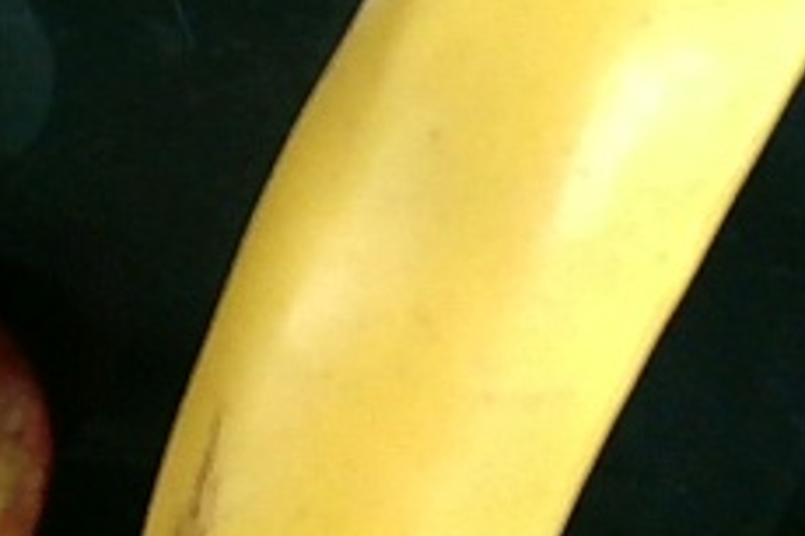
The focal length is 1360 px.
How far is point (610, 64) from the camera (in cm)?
10.5
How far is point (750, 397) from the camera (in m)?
0.266
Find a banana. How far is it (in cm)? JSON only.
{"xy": [600, 12], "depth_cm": 10.4}
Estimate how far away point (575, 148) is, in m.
0.106
